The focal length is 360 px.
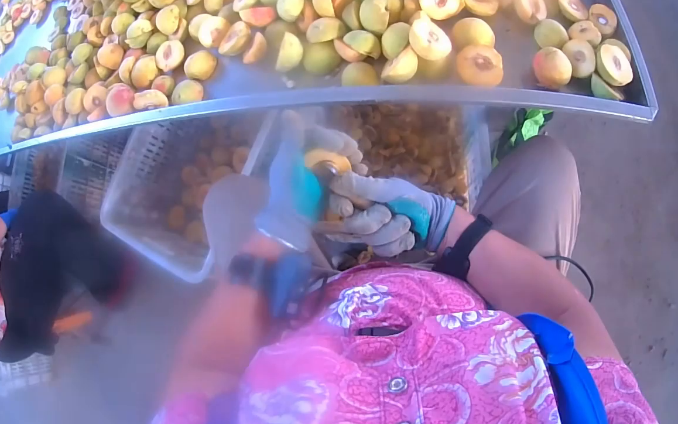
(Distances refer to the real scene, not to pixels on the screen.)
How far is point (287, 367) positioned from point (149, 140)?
2.449ft

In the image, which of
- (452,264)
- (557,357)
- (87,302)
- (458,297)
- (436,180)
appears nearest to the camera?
(557,357)

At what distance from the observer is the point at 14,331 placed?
0.700m

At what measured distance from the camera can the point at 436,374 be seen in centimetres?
23.2

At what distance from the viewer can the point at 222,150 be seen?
912 mm

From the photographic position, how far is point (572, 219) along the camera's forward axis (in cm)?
43.8

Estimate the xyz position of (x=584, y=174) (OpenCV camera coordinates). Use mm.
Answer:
(625, -99, 751)

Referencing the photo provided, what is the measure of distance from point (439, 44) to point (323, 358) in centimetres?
40.7

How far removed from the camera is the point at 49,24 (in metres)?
0.790

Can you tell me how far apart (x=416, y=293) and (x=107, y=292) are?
109.6 cm

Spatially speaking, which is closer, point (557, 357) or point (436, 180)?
point (557, 357)

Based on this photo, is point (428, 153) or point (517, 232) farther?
point (428, 153)

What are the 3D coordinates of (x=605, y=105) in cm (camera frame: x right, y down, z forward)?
(39.0, -15.5, 39.8)

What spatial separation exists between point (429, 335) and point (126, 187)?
784mm

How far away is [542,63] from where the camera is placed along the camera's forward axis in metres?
0.425

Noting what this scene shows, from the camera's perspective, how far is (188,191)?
0.960 meters

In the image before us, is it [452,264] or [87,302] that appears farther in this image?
[87,302]

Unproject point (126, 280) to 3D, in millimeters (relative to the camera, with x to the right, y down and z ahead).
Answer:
(-692, 223, 1018)

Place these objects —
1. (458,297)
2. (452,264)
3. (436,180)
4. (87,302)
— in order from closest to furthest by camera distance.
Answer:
(458,297)
(452,264)
(436,180)
(87,302)

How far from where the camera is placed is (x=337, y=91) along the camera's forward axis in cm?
46.0

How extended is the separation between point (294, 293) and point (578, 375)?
27.5 cm

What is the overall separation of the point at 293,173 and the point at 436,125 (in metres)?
0.462

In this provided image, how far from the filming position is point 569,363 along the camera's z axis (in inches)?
8.21
